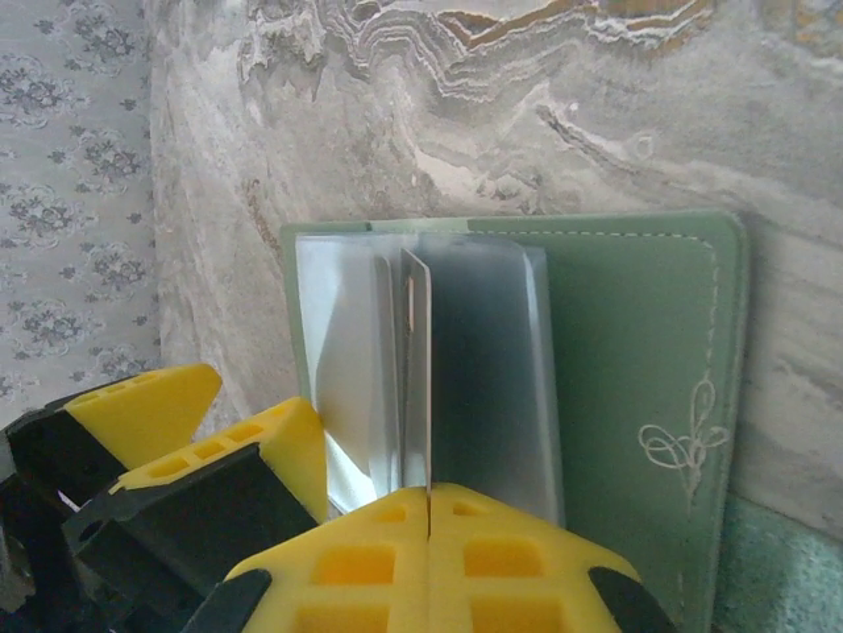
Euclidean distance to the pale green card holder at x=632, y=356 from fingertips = 45 mm
